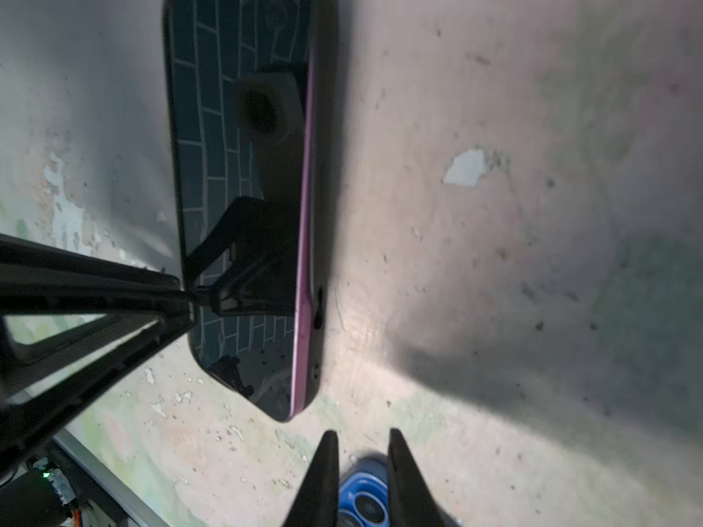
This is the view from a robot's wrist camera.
The range from the camera to the point at (222,214) is 12 cm.
Taking depth into account, the point at (676,482) and the point at (273,267) are 14 cm apart.
Going straight from the point at (567,82) to the point at (69,149) covers 24 cm.
Checking the point at (69,149) against the point at (184,180), the one with less depth is the point at (184,180).
